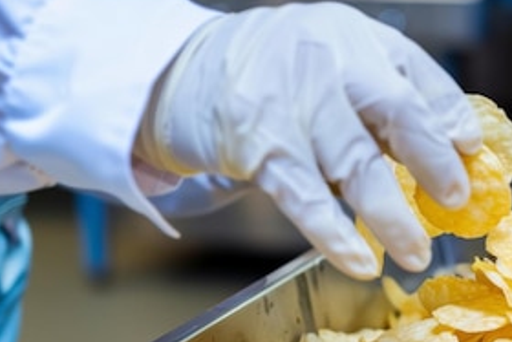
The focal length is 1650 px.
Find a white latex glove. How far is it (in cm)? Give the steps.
Position in the image: (317, 125)
Edges: (167, 74), (467, 180)
Size in pixels = √((467 − 167)² + (180 − 74)²) = 318 px
Actual size ≈ 14.8 cm
Distance = focal length × actual size / size in pixels = 1650 × 14.8 / 318 = 76.8 cm
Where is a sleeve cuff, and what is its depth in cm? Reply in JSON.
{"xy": [96, 85], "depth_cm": 75.6}
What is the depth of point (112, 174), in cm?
76.3
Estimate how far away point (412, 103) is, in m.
0.772
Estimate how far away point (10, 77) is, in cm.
76.5
